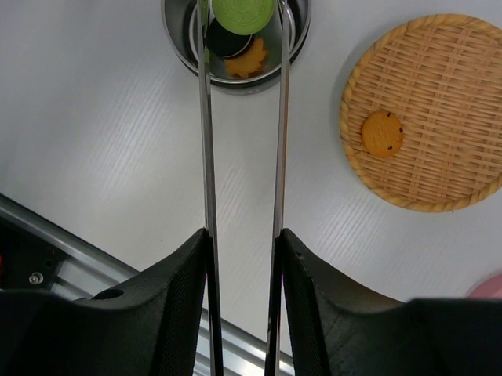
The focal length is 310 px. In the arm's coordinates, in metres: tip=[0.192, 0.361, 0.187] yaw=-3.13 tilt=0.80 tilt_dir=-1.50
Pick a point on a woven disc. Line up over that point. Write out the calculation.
Woven disc: pixel (447, 124)
Going straight down, the gripper lands at: (256, 197)
Error right in the picture ≈ 0.183 m
Error up in the picture ≈ 0.073 m
Picture right, in the arm's axes = (cos(yaw), sin(yaw)) = (cos(-3.13), sin(-3.13)) = (-1.000, -0.012)
Picture up, in the arm's axes = (-sin(yaw), cos(yaw)) = (0.012, -1.000)
Move = error right × picture right + error up × picture up = 0.183 × (-1.000, -0.012) + 0.073 × (0.012, -1.000) = (-0.182, -0.075) m
Goal = tip + move = (0.192, 0.361) + (-0.182, -0.075) = (0.010, 0.286) m
Length of the move = √((-0.182)² + (-0.075)²) = 0.197 m
Lined up already (within 0.02 m)? 0.197 ≥ 0.02, so no
